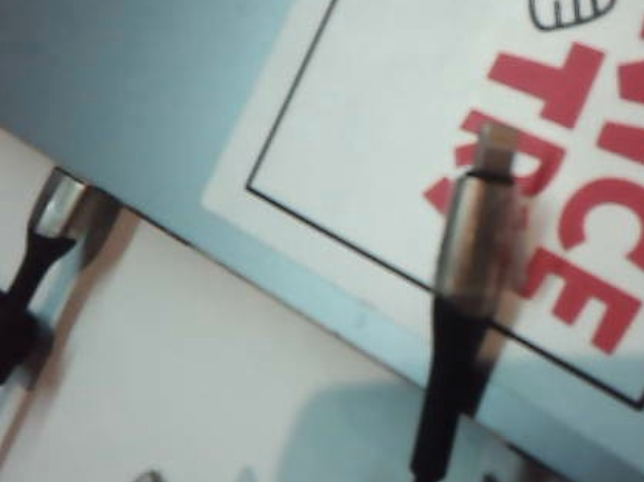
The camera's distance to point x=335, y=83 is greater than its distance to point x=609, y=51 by 24 mm.
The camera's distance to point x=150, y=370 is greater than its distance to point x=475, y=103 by 54 mm.
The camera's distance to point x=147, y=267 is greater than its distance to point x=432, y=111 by 56 mm.
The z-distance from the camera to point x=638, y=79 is 95 mm.
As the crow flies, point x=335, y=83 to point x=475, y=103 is 27 mm.
